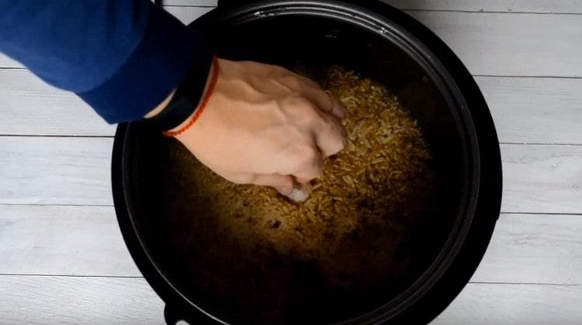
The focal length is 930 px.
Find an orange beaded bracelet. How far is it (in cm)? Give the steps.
Pixel: (202, 102)
Opposite edges: (176, 136), (217, 59)
Size in pixels = √((217 - 176)² + (136 - 59)²) = 87 px
Physical size ≈ 6.2 cm
Distance from the camera = focal length · physical size / size in pixels = 930 · 6.2 / 87 = 66.3 cm
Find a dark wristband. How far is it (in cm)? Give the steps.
Pixel: (185, 93)
Opposite edges: (161, 130), (211, 51)
Size in pixels = √((211 - 161)² + (130 - 51)²) = 93 px
Physical size ≈ 6.4 cm
Distance from the camera = focal length · physical size / size in pixels = 930 · 6.4 / 93 = 64.0 cm
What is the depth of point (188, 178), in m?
0.86
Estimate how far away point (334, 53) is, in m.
0.87
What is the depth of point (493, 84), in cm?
96.4
